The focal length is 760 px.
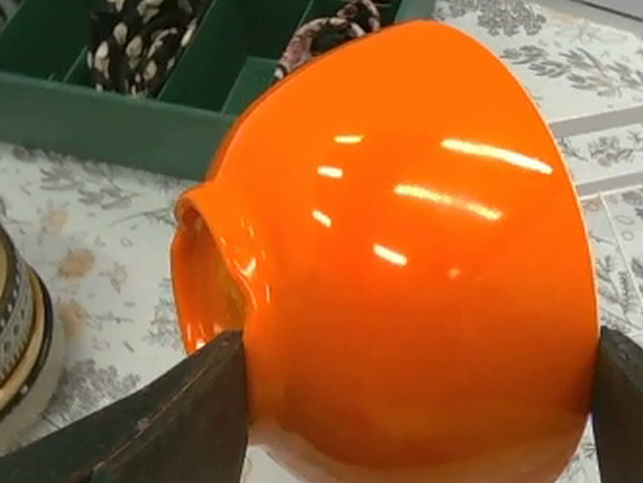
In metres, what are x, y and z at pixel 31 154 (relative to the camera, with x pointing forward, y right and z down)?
(0.525, -0.186, -0.057)

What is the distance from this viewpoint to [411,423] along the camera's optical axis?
130mm

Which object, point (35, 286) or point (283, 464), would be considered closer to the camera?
point (283, 464)

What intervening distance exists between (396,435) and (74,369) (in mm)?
342

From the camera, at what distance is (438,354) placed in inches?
4.96

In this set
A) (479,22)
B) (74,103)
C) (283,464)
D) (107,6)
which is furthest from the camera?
(479,22)

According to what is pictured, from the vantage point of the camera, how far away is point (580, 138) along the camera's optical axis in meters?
0.471

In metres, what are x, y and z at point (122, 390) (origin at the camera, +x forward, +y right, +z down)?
(0.427, -0.105, 0.080)

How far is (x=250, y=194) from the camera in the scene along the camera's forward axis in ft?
0.470

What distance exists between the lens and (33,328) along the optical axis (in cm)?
37.1

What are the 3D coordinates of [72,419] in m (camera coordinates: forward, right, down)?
(0.422, -0.130, 0.094)

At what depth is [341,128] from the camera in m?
0.138

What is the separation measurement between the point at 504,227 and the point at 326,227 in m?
0.030

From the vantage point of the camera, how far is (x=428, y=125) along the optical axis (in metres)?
0.134

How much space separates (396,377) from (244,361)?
0.029 m

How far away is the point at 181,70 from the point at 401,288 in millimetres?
360

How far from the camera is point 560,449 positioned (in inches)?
5.35

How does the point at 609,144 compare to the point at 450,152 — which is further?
the point at 609,144

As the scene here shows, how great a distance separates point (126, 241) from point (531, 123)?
1.241 feet

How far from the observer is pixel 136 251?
1.551 ft

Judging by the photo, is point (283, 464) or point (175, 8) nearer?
point (283, 464)

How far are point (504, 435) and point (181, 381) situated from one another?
0.184ft

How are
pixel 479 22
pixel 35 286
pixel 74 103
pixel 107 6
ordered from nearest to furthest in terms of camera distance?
pixel 35 286, pixel 74 103, pixel 107 6, pixel 479 22
